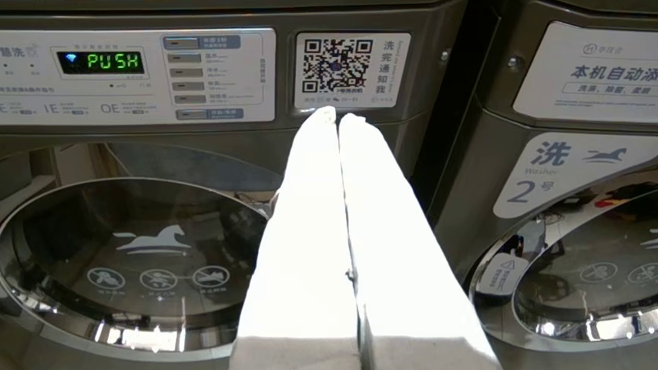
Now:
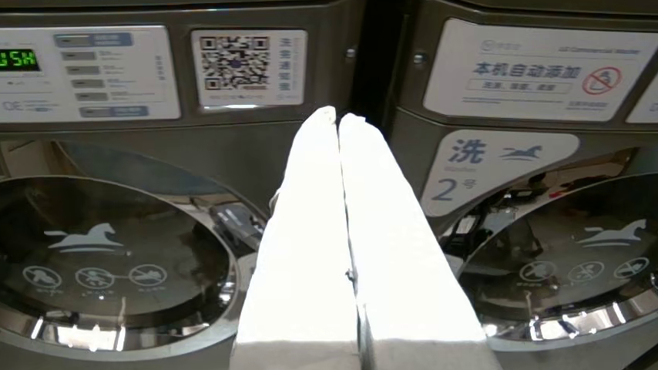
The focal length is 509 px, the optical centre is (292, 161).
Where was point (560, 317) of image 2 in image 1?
[617, 317]
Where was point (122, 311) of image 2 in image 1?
[182, 311]
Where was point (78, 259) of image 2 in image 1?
[145, 260]
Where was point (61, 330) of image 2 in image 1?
[126, 333]
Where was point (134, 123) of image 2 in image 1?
[228, 126]
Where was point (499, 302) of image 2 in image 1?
[555, 304]
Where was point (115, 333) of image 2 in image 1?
[176, 334]
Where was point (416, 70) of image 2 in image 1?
[509, 73]
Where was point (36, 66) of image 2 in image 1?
[140, 69]
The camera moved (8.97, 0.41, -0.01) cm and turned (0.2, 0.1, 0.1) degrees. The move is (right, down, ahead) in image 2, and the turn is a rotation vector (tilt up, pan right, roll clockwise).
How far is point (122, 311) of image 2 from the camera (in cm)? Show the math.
Same point in image 1: (182, 311)
Lens distortion: small
Corrected for the turn = (182, 311) rotated by (-0.2, -0.1, -0.1) degrees = (181, 313)
Parallax in x = 181 − 122 = 59 px
Pixels from centre = 181 − 292 = -111 px
Depth = (focal length × move right − pixels from centre × move ahead) / parallax = (509 × 8.97 − (-111) × (-0.01)) / 59 = (4565.73 − 1.11) / 59 = 4564.62 / 59 = 77.4 cm
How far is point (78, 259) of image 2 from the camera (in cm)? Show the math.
Same point in image 1: (145, 260)
Lens distortion: small
Corrected for the turn = (145, 260) rotated by (-0.2, -0.1, -0.1) degrees = (144, 262)
Parallax in x = 144 − 78 = 66 px
Pixels from centre = 144 − 292 = -148 px
Depth = (focal length × move right − pixels from centre × move ahead) / parallax = (509 × 8.97 − (-148) × (-0.01)) / 66 = (4565.73 − 1.48) / 66 = 4564.25 / 66 = 69.2 cm
